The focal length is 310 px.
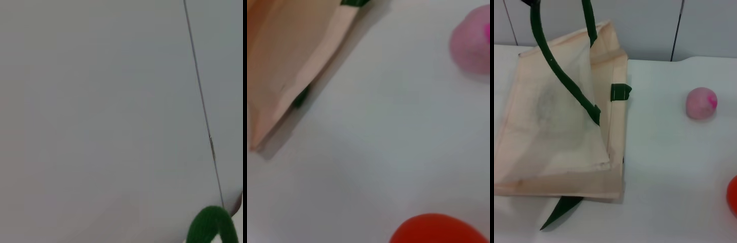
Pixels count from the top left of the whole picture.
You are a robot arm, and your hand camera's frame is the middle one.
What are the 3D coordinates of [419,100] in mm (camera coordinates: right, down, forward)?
(53, -22, 320)

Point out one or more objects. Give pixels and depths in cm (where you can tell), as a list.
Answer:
- orange (437, 231)
- pink peach (487, 38): 27.0 cm

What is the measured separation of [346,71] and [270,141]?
0.123 meters

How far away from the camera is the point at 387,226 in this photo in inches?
10.84

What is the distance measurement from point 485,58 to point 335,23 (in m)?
0.192

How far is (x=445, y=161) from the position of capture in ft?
0.925

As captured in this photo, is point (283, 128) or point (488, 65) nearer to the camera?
point (488, 65)

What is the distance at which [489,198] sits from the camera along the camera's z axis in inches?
10.07

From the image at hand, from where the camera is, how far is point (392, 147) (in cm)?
30.6

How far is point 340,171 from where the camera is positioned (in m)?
0.315

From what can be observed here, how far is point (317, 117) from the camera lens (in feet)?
1.173

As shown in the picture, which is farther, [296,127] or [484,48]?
[296,127]

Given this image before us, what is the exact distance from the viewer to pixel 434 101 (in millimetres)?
313

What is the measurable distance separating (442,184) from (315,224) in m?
0.128

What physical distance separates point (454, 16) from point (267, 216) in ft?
0.990

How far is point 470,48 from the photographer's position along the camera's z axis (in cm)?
28.0

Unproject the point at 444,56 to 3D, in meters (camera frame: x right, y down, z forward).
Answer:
(0.082, -0.070, 0.334)
